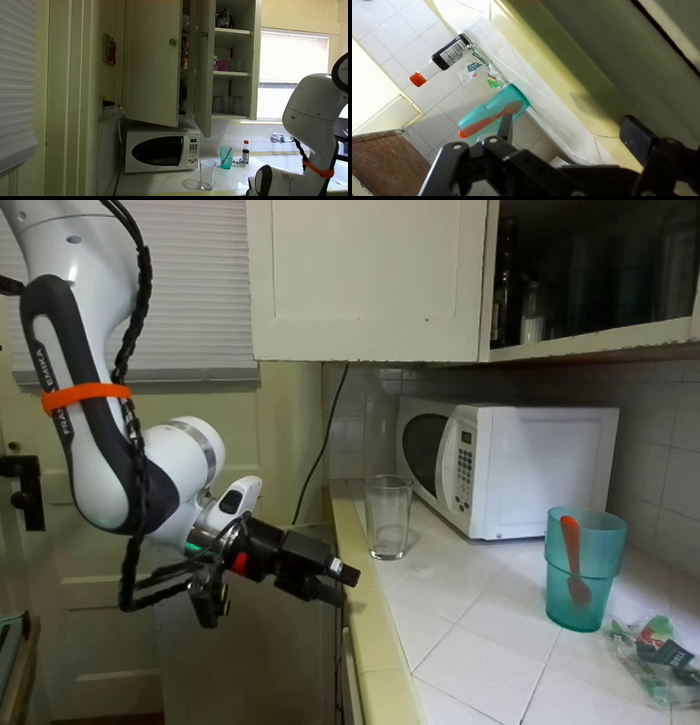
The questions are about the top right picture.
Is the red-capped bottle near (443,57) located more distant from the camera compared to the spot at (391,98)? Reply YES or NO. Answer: NO
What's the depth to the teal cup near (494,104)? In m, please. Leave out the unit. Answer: 0.425
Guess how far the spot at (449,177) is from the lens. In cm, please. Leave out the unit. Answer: 8.6
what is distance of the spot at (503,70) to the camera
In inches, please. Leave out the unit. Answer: 16.3
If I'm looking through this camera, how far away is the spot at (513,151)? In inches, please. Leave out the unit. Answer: 4.0
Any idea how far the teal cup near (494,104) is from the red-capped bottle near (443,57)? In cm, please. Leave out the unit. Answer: 18.3
